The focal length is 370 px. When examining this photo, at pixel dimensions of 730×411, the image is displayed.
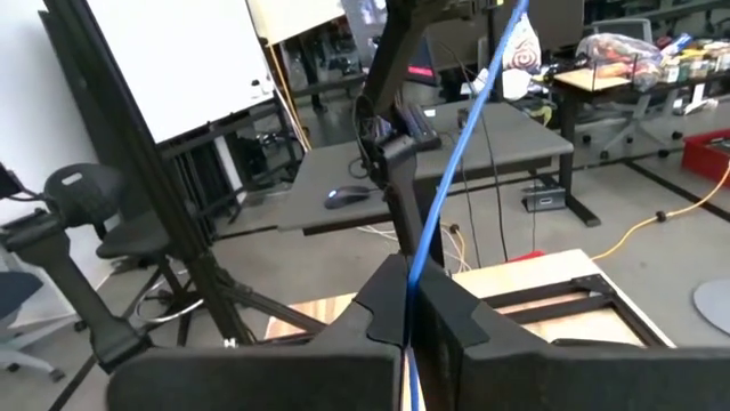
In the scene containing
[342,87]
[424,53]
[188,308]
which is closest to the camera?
[424,53]

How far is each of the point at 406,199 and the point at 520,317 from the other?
0.36m

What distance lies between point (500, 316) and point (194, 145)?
293.4 centimetres

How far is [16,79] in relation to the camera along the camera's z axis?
2.18 meters

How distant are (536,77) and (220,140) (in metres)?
2.54

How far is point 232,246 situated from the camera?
9.289 feet

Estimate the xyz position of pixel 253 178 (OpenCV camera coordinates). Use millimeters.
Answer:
(-1091, -259, 3398)

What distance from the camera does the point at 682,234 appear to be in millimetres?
2004

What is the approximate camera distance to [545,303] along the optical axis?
0.76 meters

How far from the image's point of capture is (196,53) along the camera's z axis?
2.59 metres

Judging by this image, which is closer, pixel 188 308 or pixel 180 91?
pixel 188 308

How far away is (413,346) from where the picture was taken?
0.296ft

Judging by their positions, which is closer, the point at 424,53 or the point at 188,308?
the point at 424,53

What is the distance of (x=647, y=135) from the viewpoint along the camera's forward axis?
301.2 centimetres

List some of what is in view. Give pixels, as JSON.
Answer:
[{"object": "wire", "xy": [416, 265]}]

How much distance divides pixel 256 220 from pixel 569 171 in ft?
8.00

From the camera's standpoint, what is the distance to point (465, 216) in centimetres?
262.4

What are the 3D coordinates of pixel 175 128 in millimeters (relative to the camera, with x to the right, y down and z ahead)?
(-1366, -543, 2536)
